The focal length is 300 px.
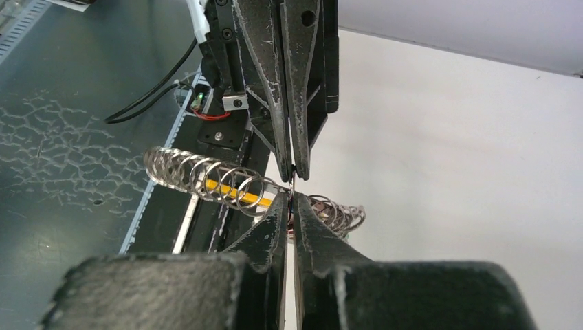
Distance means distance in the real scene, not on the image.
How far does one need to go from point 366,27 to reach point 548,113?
1.386 ft

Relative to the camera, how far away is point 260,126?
0.621 ft

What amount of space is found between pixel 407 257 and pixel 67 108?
60.2 cm

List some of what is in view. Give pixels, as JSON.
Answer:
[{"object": "keyring", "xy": [199, 172]}]

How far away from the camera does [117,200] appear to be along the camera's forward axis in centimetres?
43.3

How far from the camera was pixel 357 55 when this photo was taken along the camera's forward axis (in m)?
0.612

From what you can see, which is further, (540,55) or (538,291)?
(540,55)

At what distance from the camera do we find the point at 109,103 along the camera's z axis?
50.4 centimetres

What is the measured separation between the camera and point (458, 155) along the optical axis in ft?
1.726

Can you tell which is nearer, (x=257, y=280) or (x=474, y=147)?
(x=257, y=280)

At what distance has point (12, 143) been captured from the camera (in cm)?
45.8

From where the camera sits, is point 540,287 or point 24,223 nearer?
point 24,223

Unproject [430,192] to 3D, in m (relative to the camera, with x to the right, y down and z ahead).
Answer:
(0.227, 0.046, 0.489)

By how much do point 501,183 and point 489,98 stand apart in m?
0.190

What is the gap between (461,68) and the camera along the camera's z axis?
2.044ft

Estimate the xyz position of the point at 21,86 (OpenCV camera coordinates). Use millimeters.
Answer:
(-469, -135, 504)

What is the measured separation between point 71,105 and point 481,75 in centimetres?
78.7

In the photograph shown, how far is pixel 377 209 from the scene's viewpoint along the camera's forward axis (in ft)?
1.536
